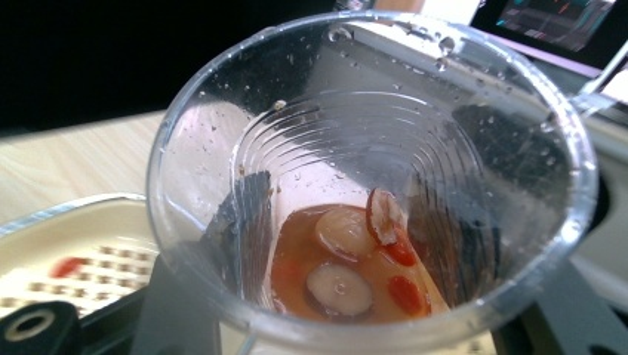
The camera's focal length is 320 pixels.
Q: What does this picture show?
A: A clear plastic cup seen from above holds brownish liquid with red and pale round pieces in it, next to a cream-colored tray with holes on a light wooden surface.
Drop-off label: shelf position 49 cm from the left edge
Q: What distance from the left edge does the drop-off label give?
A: The label gives 49 cm from the left edge.
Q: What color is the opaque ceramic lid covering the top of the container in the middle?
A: There's no lid; the top is open.
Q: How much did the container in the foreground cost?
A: The photo can't tell us what it cost.
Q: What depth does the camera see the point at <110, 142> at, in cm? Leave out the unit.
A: 46.2
